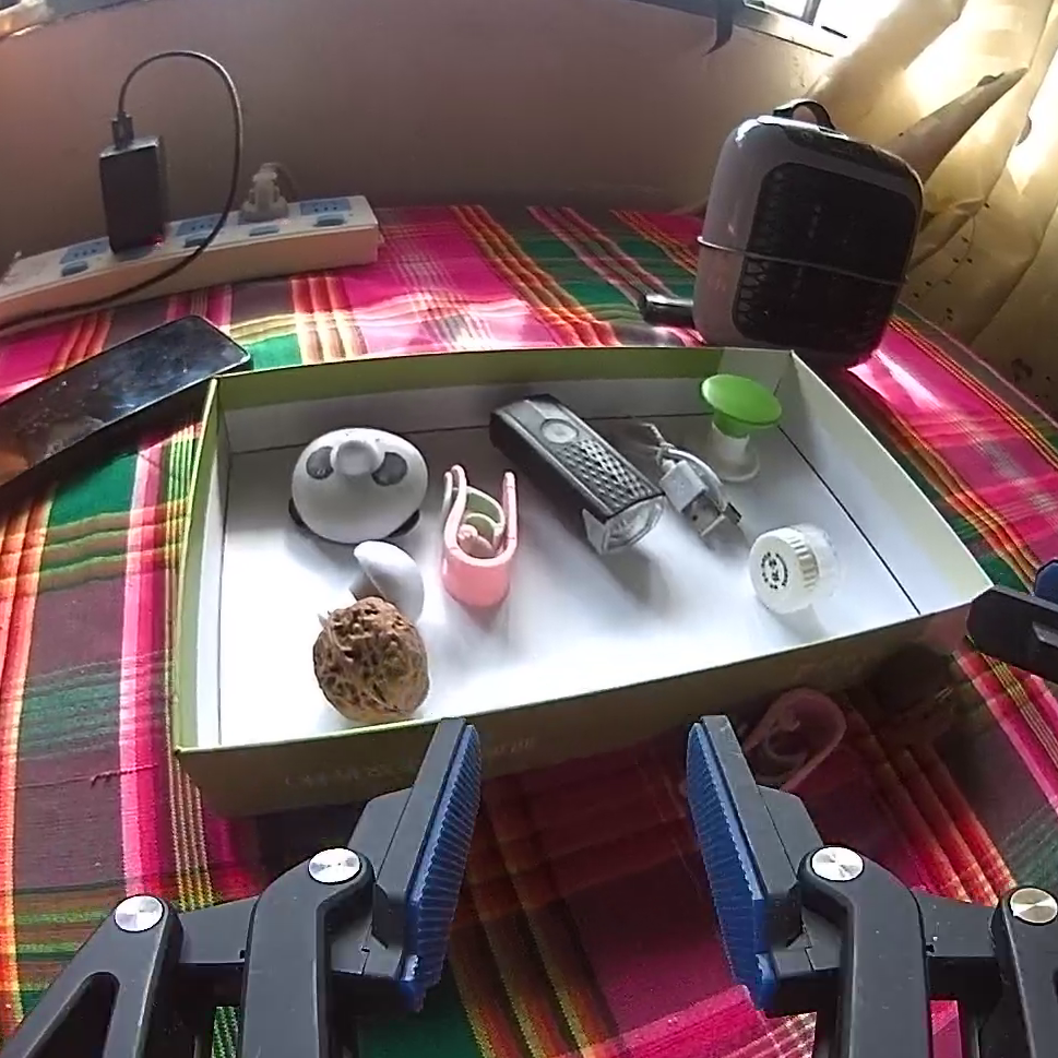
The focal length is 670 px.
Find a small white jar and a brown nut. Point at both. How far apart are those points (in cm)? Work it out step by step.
Small white jar: at (787, 567), depth: about 20.5 cm
Brown nut: at (370, 661), depth: about 15.2 cm
Gap in the image plane: about 11.7 cm
Depth gap = 20.5 - 15.2 = 5.3 cm
Distance = sqrt(gap in the image plane^2 + depth gap^2) = sqrt(11.7^2 + 5.3^2) = 12.8 cm
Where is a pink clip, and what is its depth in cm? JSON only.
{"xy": [477, 539], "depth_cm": 19.8}
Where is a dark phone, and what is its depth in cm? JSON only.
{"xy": [78, 418], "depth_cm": 21.6}
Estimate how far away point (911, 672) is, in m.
0.196
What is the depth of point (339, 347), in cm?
28.5
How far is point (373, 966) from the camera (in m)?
0.064
